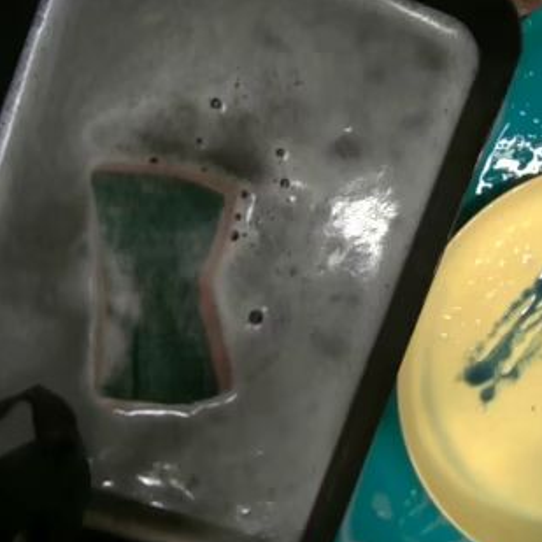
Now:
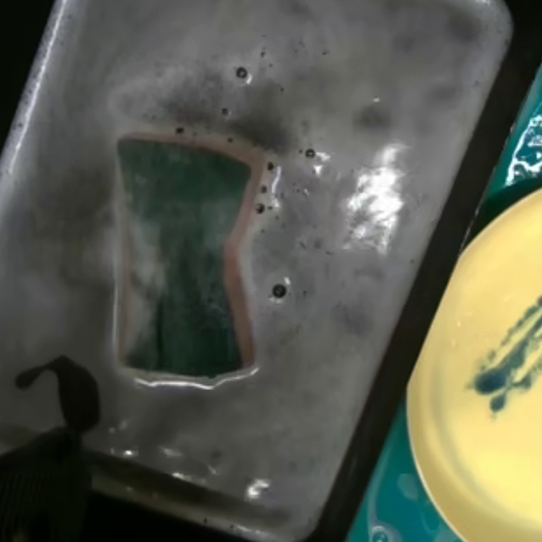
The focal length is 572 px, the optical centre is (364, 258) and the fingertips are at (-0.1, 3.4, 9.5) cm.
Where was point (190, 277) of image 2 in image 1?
[165, 306]
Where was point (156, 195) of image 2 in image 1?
[131, 226]
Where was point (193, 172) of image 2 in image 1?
[167, 202]
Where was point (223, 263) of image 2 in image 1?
[198, 291]
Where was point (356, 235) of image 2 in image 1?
[331, 262]
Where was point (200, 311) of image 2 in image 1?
[176, 340]
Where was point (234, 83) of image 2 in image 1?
[208, 113]
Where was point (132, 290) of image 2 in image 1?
[107, 320]
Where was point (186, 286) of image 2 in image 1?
[162, 316]
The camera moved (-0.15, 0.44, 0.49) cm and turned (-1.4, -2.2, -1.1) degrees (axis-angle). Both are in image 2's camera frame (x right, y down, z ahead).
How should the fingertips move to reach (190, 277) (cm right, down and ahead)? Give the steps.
Match in image 1: (165, 306)
Lens distortion: small
With the camera's turn undone = (165, 306) rotated by (1.4, 2.2, 1.1) degrees = (189, 288)
Shift in y = 288 − 277 = 11 px
Pixels from centre = 288 − 258 = 30 px
Depth = (focal length × move down − pixels from centre × move ahead) ÷ shift = (572 × 0.44 − 30 × 0.49) ÷ 11 = (251.68 − 14.7) ÷ 11 = 236.98 ÷ 11 = 21.5 cm
Right of the camera = (x − centre x) × depth ÷ focal length = (190 − 364) × 21.5 ÷ 572 = -6.5 cm
Down from the camera = (y − centre y) × depth ÷ focal length = (277 − 258) × 21.5 ÷ 572 = 0.7 cm
Offset = (right, down, depth) − fingertips = (-6.5, 0.7, 21.5) − (-0.1, 3.4, 9.5) = (-6.4, -2.7, 12.0) cm
Would closing now pinch that exact spot? no
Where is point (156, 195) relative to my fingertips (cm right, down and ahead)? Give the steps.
Match in image 1: (131, 226)
Lens distortion: small
With the camera's turn undone = (131, 226) rotated by (1.4, 2.2, 1.1) degrees = (157, 208)
Shift in y = 208 − 195 = 13 px
Pixels from centre = 208 − 258 = -50 px
Depth = (focal length × move down − pixels from centre × move ahead) ÷ shift = (572 × 0.44 − (-50) × 0.49) ÷ 13 = (251.68 − (-24.5)) ÷ 13 = 276.18 ÷ 13 = 21.2 cm
Right of the camera = (x − centre x) × depth ÷ focal length = (156 − 364) × 21.2 ÷ 572 = -7.7 cm
Down from the camera = (y − centre y) × depth ÷ focal length = (195 − 258) × 21.2 ÷ 572 = -2.3 cm
Offset = (right, down, depth) − fingertips = (-7.7, -2.3, 21.2) − (-0.1, 3.4, 9.5) = (-7.6, -5.7, 11.7) cm
Would closing now pinch that exact spot? no
